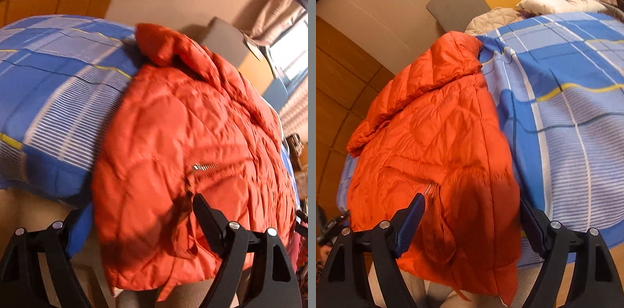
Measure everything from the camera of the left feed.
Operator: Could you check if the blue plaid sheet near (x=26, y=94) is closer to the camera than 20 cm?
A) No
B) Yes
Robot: B)
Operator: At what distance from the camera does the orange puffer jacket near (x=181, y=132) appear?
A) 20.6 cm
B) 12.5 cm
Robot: B)
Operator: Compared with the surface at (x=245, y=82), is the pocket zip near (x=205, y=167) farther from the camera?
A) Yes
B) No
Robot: B)
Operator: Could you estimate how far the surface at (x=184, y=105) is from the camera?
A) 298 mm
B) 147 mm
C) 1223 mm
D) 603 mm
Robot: B)
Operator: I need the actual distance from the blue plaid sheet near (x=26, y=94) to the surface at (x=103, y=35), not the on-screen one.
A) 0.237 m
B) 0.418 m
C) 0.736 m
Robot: A)
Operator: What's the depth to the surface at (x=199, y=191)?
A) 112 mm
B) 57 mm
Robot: A)
